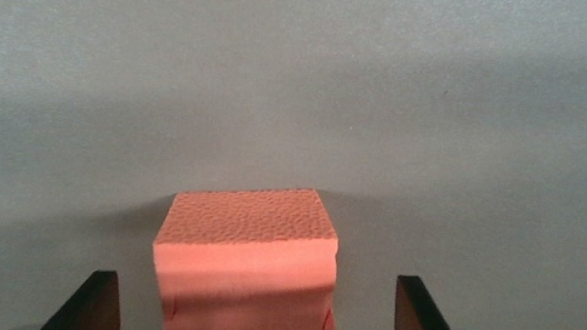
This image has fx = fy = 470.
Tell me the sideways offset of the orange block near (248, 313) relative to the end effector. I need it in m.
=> 0.002 to the left
